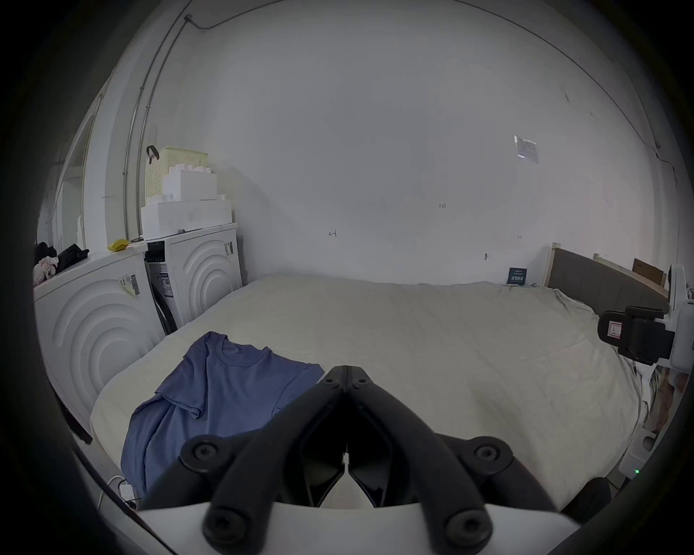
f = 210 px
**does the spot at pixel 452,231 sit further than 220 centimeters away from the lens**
No

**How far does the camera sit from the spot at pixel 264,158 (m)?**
1.083

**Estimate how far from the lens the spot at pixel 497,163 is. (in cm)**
93.0

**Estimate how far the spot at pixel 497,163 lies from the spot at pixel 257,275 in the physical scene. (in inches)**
69.2

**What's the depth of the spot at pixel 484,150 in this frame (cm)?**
91.7

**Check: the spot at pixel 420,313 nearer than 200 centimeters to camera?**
Yes

